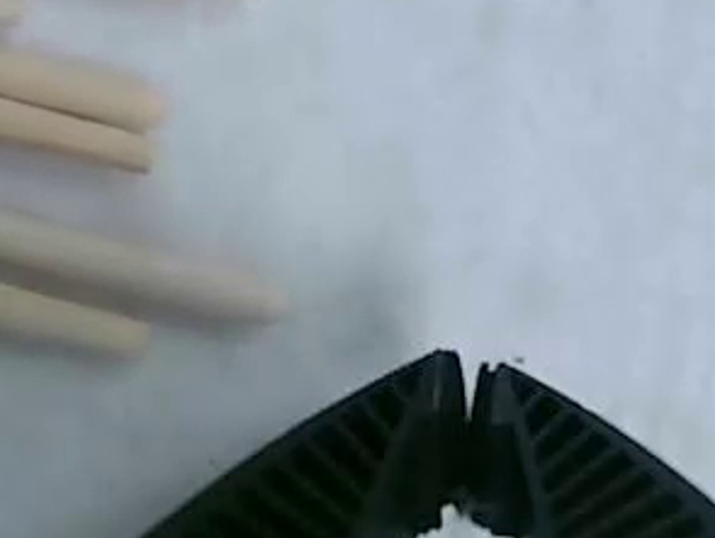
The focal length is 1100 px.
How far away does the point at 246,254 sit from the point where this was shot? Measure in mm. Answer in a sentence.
The camera is 140 millimetres from the point at 246,254.
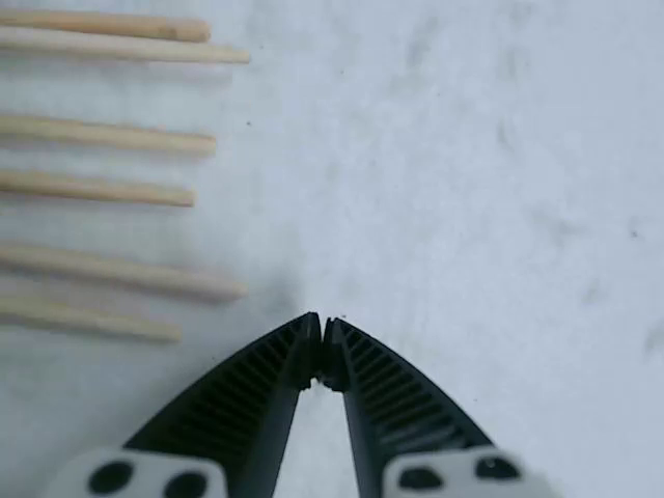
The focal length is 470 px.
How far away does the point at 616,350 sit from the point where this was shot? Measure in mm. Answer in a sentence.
The camera is 180 millimetres from the point at 616,350.
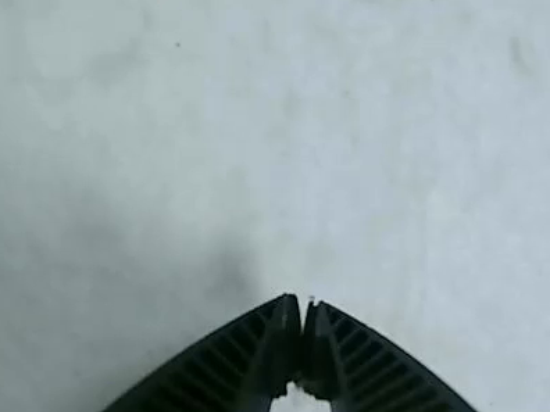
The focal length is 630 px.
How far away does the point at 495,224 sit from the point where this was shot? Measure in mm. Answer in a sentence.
The camera is 162 millimetres from the point at 495,224.
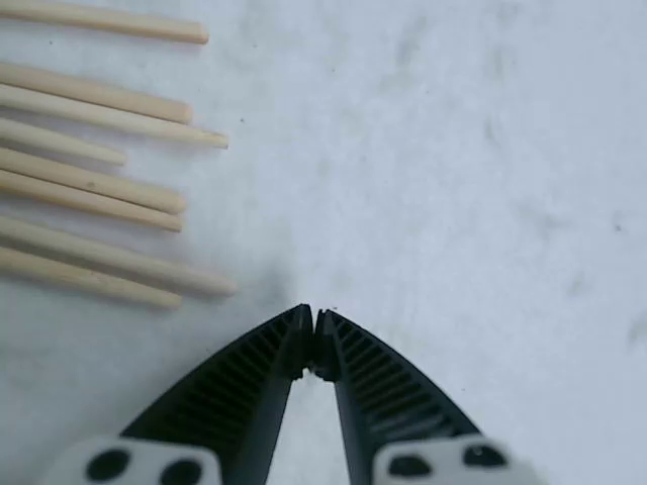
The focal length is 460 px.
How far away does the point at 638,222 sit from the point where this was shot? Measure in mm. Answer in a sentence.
The camera is 189 millimetres from the point at 638,222.
